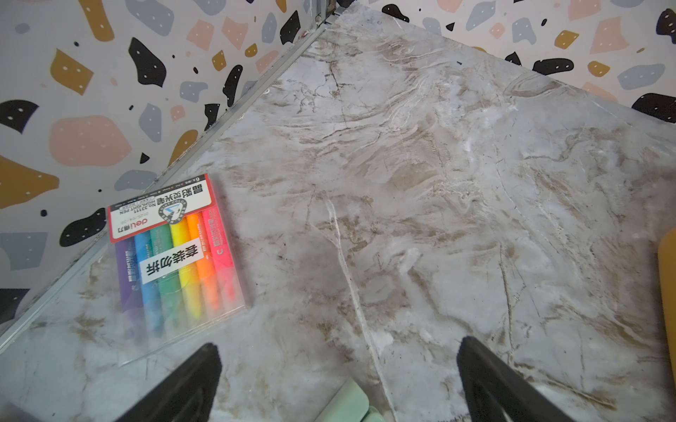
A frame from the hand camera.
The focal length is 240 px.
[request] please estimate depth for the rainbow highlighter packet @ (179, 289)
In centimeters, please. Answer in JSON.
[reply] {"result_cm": 19.7}
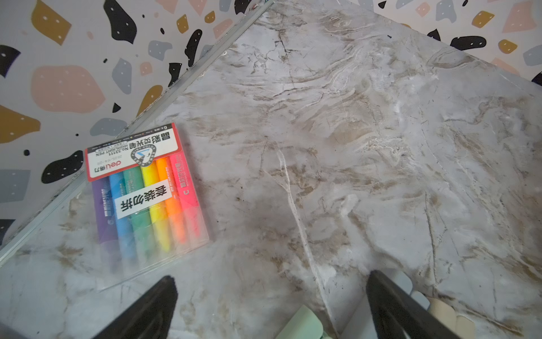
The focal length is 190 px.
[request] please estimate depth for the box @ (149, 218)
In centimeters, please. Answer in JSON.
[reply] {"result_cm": 18.1}
